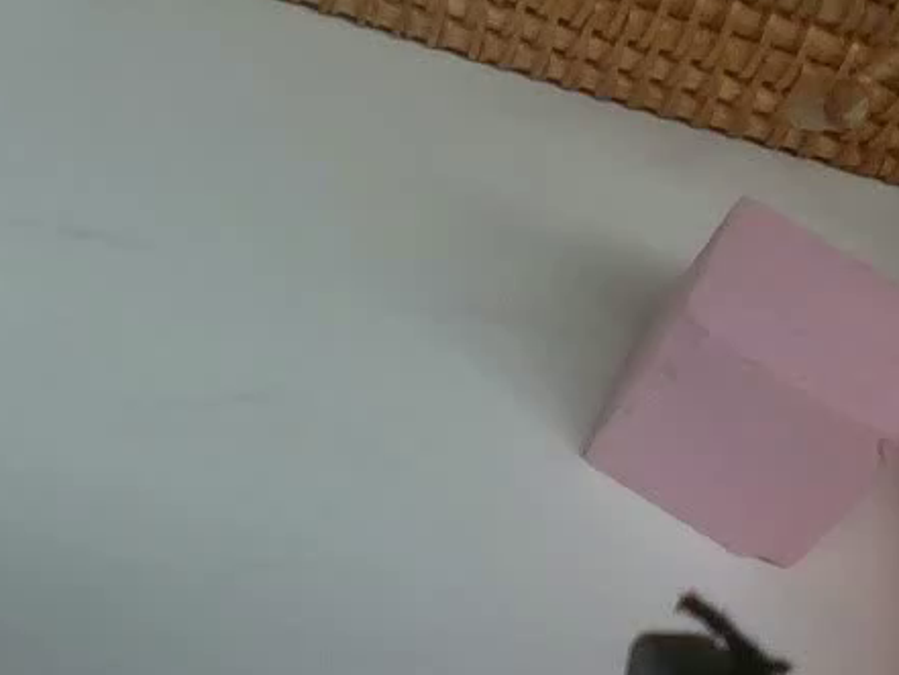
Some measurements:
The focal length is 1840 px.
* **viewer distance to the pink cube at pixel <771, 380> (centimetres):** 25.9
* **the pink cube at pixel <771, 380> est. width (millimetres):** 36
